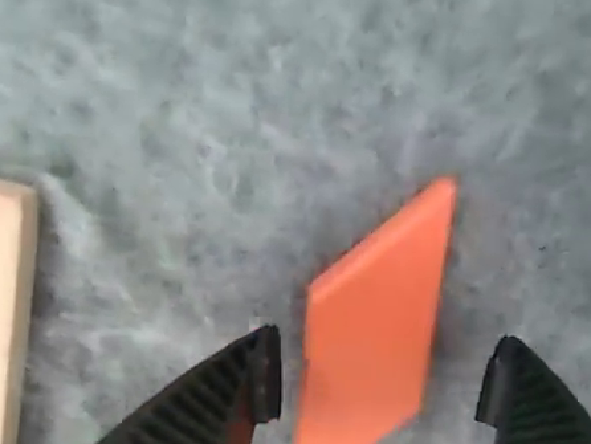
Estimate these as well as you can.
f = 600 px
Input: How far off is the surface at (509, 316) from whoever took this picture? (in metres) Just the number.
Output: 0.127
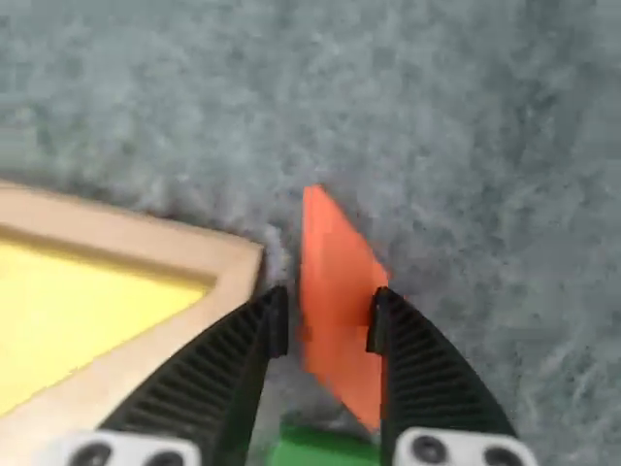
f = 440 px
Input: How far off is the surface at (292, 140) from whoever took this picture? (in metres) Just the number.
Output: 0.127
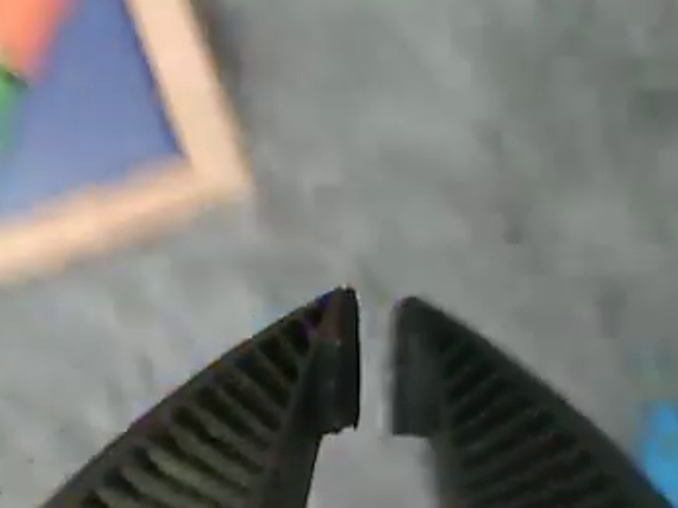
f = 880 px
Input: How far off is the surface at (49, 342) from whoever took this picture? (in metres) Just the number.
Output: 0.200
